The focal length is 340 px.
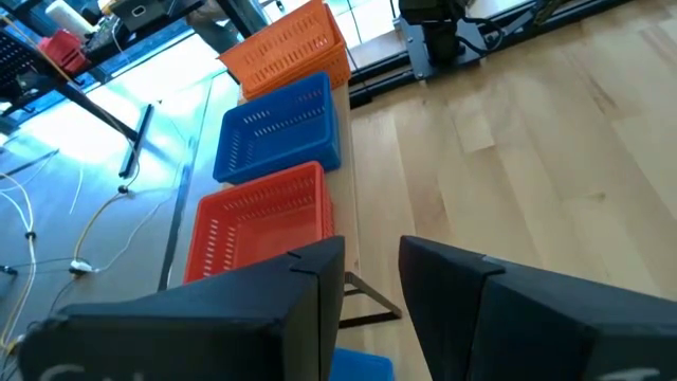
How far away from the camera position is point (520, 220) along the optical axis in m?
0.45

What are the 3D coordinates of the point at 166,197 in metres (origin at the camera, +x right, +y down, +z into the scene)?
(-1.161, 0.023, 2.264)

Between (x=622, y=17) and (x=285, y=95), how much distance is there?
0.55 m

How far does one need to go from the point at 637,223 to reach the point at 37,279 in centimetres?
323.2

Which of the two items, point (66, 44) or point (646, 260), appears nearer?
point (646, 260)

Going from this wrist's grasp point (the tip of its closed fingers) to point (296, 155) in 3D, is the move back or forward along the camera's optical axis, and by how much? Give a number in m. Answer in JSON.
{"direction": "forward", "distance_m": 0.270}

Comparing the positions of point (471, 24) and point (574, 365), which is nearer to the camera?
point (574, 365)

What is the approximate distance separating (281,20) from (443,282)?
1.681 feet

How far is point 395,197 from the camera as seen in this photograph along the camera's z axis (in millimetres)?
546

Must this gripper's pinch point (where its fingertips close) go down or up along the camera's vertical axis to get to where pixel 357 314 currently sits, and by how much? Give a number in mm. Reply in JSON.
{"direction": "down", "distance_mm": 148}

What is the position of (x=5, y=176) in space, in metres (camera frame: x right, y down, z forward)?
(-3.558, -0.188, 3.594)

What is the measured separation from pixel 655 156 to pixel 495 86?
0.24 metres

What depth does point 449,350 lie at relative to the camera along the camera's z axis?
7.1 centimetres

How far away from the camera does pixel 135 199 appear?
240.6 centimetres

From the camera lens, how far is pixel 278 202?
15.70 inches

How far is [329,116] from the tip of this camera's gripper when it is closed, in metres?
0.28

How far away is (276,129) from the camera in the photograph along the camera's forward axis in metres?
0.48

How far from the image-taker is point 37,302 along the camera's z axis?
2245mm

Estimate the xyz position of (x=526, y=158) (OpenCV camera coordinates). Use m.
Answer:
(0.265, -0.051, 0.487)

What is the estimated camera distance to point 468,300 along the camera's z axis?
65 mm

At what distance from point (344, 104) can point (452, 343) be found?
0.43 metres

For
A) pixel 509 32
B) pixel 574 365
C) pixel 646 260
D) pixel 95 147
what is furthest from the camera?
pixel 95 147

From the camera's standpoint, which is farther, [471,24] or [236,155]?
[471,24]

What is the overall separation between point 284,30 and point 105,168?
9.795 ft

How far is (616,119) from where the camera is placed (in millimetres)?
462

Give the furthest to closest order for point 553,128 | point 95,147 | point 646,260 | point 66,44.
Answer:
point 95,147 > point 66,44 > point 553,128 > point 646,260

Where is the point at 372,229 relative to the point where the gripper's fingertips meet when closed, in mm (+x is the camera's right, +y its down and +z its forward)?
(39, 36, 424)
